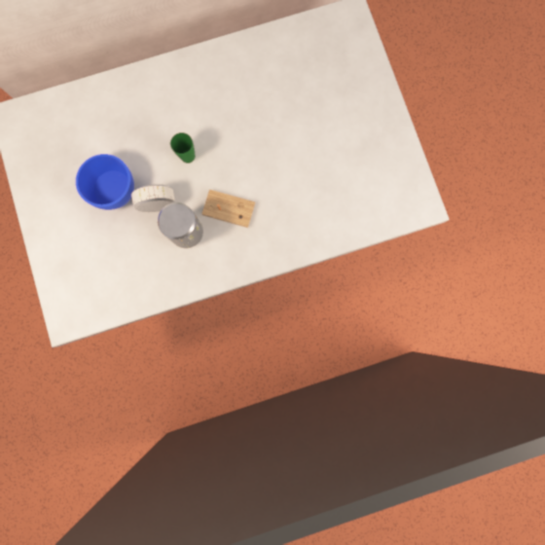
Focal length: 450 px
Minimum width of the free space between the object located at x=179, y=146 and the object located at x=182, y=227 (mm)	111mm
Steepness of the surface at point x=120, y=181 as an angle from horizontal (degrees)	0 degrees
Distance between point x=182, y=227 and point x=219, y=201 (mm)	137mm
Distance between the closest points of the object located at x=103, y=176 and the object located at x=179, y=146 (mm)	99mm
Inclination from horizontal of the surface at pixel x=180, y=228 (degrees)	0 degrees
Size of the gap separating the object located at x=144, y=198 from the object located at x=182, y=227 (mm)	20mm
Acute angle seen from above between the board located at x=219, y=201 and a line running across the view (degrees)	16 degrees
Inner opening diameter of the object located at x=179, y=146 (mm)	46mm
